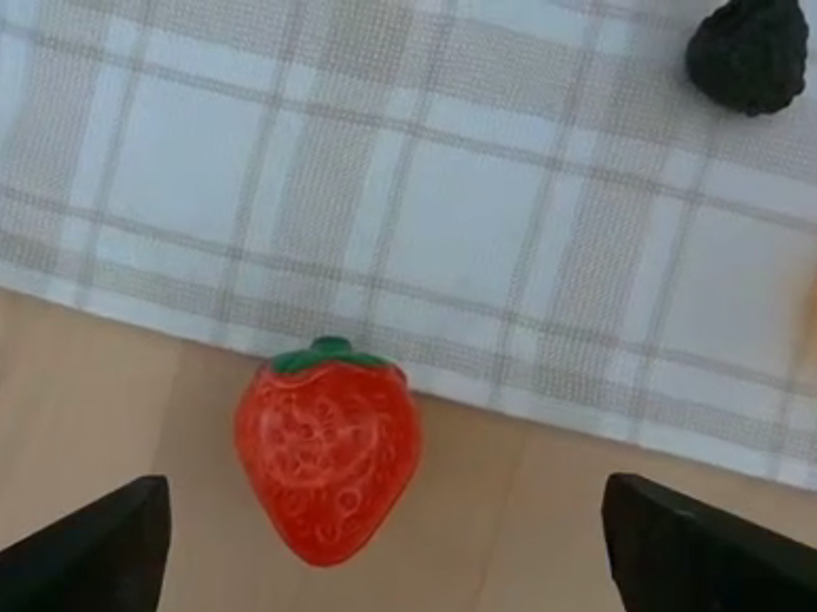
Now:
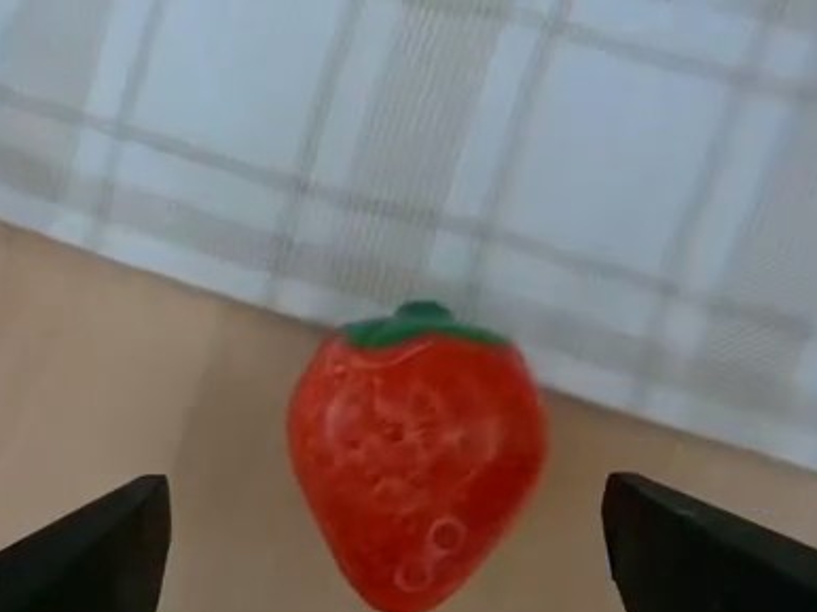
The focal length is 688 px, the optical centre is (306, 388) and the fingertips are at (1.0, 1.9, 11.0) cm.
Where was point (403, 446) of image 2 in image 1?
[313, 440]
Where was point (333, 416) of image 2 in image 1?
[265, 422]
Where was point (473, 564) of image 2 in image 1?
[373, 522]
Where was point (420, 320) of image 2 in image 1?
[324, 352]
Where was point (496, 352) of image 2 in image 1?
[376, 373]
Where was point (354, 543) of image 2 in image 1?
[284, 511]
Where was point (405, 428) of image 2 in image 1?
[314, 428]
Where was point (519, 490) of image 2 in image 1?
[400, 466]
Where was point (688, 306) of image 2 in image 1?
[526, 328]
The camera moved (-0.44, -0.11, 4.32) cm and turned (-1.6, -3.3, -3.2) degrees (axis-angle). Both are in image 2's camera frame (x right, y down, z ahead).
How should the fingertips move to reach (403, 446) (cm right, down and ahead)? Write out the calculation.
Same point in image 1: (313, 440)
Lens distortion: small
Corrected for the turn = (313, 440) rotated by (1.6, 3.3, 3.2) degrees = (350, 422)
Disparity in x = 350 - 403 = -53 px
Pixels from centre = 350 - 306 = 44 px
Depth = (focal length * move right - pixels from centre * move ahead) / disparity = (688 * (-0.44) - 44 * 4.32) / (-53) = (-302.72 - 190.08) / (-53) = -492.8 / (-53) = 9.3 cm
Right of the camera = (x - centre x) * depth / focal length = (403 - 306) * 9.3 / 688 = 1.3 cm
Down from the camera = (y - centre y) * depth / focal length = (446 - 388) * 9.3 / 688 = 0.8 cm
Offset = (right, down, depth) - fingertips = (1.3, 0.8, 9.3) - (1.0, 1.9, 11.0) = (0.3, -1.1, -1.7) cm
Would closing now pinch that exact spot? maybe
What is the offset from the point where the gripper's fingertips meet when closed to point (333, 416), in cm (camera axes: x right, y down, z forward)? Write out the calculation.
Same point in image 1: (265, 422)
Lens distortion: small
Corrected for the turn = (265, 422) rotated by (1.6, 3.3, 3.2) degrees = (303, 401)
Disparity in x = 303 - 333 = -30 px
Pixels from centre = 303 - 306 = -3 px
Depth = (focal length * move right - pixels from centre * move ahead) / disparity = (688 * (-0.44) - (-3) * 4.32) / (-30) = (-302.72 - (-12.96)) / (-30) = -289.76 / (-30) = 9.7 cm
Right of the camera = (x - centre x) * depth / focal length = (333 - 306) * 9.7 / 688 = 0.4 cm
Down from the camera = (y - centre y) * depth / focal length = (416 - 388) * 9.7 / 688 = 0.4 cm
Offset = (right, down, depth) - fingertips = (0.4, 0.4, 9.7) - (1.0, 1.9, 11.0) = (-0.6, -1.5, -1.3) cm
Would closing now pinch that exact spot? no
